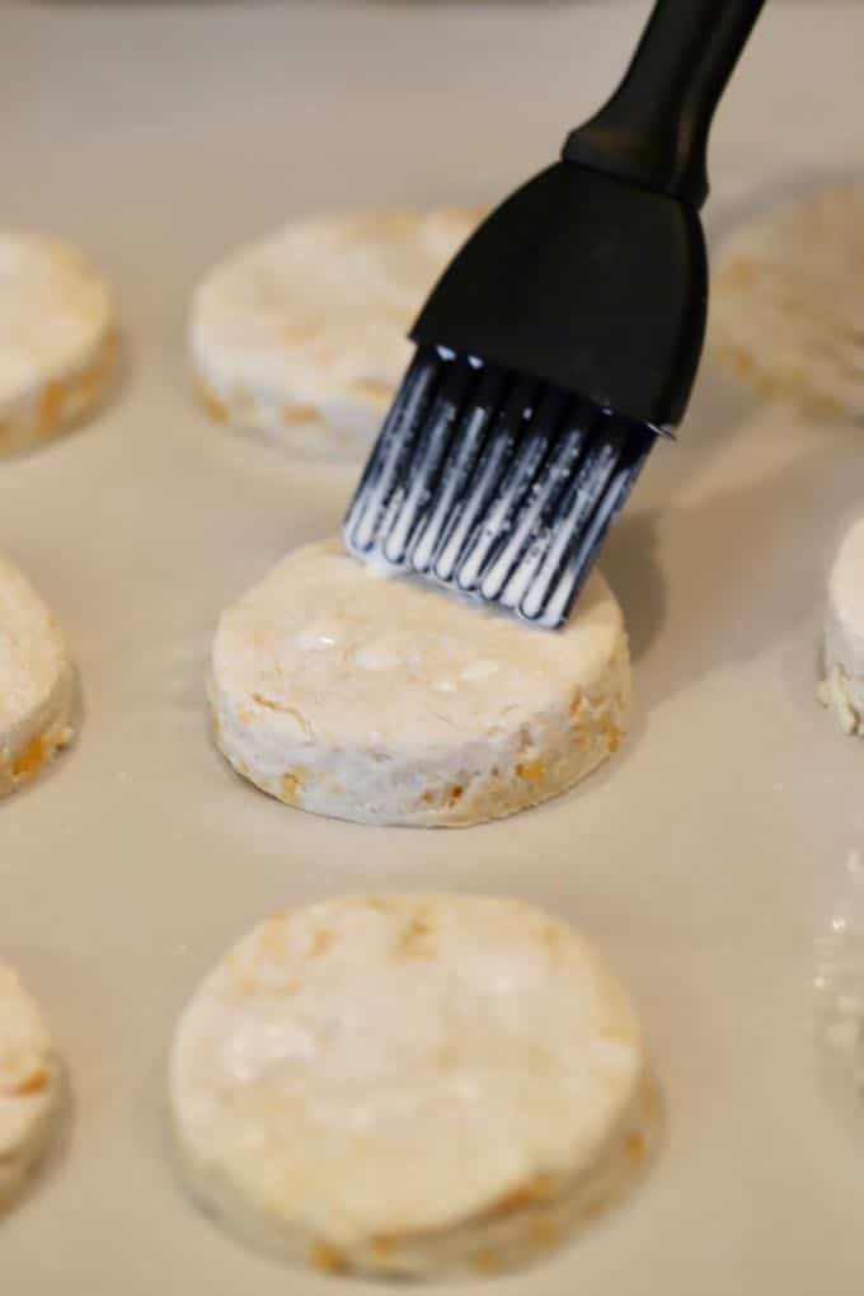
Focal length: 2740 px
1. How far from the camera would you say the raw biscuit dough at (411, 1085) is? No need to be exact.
As far as I can tell, the raw biscuit dough at (411, 1085) is 14in from the camera.
